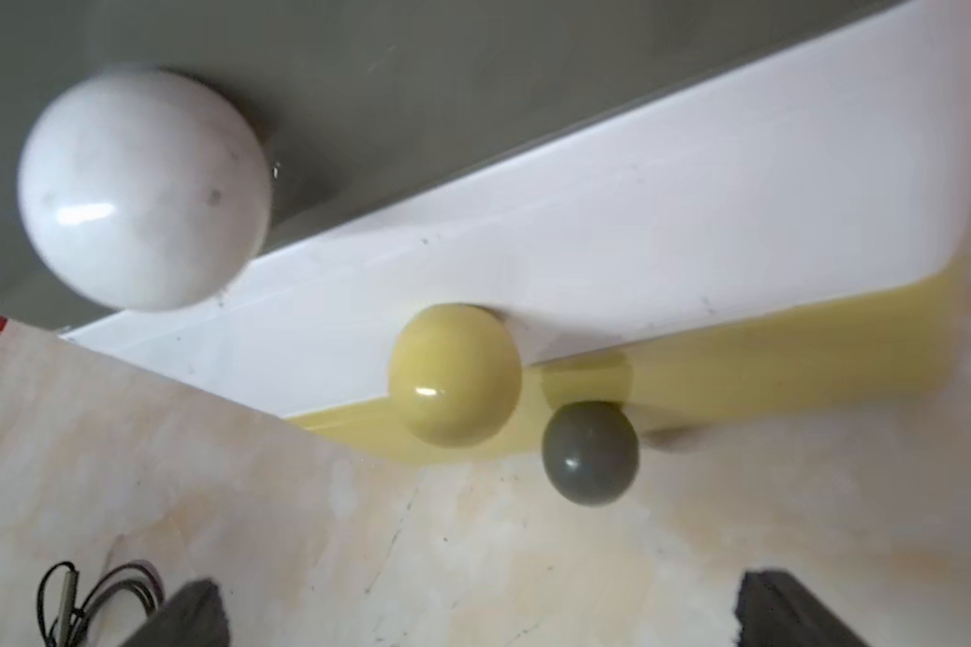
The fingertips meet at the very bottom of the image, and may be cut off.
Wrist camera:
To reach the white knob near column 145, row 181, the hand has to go left.
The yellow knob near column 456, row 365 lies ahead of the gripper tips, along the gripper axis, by 4.0 cm.
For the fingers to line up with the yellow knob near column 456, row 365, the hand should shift 0.5 cm to the left.
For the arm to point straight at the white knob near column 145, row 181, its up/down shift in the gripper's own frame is 6.4 cm up.
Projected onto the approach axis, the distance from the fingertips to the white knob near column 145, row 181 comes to 0.6 cm.
